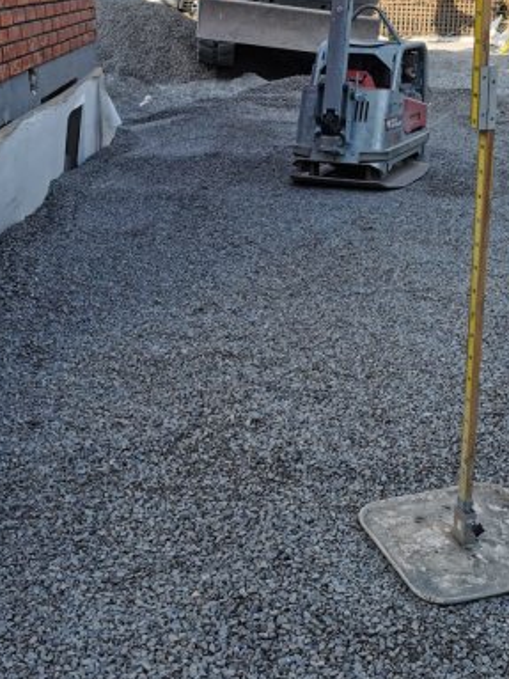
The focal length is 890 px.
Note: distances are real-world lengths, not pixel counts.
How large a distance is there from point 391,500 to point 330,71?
4.69 m

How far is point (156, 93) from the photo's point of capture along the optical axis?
1279 cm

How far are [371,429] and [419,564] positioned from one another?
2.96ft

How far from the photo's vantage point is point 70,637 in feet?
8.13

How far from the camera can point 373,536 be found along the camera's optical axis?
2864 mm

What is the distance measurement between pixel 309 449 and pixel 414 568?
0.81 metres

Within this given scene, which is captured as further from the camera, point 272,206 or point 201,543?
point 272,206

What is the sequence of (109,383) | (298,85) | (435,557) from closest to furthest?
(435,557) < (109,383) < (298,85)

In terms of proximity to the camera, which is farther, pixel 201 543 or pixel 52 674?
pixel 201 543

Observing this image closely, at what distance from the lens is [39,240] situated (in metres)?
5.53

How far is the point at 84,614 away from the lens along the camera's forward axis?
2.56 m

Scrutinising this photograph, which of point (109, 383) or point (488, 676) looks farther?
point (109, 383)

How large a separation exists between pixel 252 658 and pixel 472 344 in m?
1.08

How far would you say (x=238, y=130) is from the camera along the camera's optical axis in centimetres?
938

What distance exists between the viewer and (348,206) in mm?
6840

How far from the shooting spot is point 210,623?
8.26 ft

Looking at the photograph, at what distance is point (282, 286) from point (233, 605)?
2775 mm

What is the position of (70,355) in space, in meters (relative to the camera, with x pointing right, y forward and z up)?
(-0.85, 4.19, -0.07)

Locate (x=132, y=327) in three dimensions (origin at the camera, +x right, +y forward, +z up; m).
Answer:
(-0.62, 4.54, 0.07)

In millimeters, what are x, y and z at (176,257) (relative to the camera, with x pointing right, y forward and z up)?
(-486, 5585, 513)

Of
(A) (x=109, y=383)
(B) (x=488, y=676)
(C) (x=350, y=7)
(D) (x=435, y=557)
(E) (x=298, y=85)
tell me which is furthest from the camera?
(E) (x=298, y=85)

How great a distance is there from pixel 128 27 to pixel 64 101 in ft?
28.0

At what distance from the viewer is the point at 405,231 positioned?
6.20 meters
